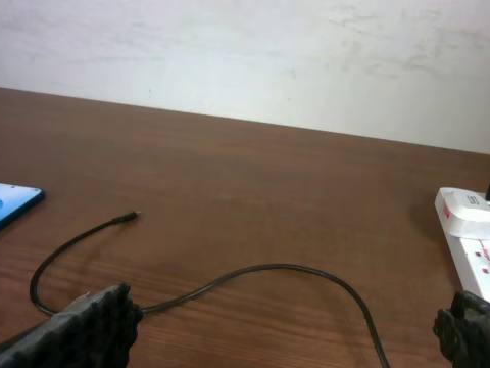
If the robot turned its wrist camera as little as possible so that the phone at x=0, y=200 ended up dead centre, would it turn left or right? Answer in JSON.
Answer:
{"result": "left"}
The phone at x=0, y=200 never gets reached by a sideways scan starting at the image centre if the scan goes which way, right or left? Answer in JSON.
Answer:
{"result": "right"}
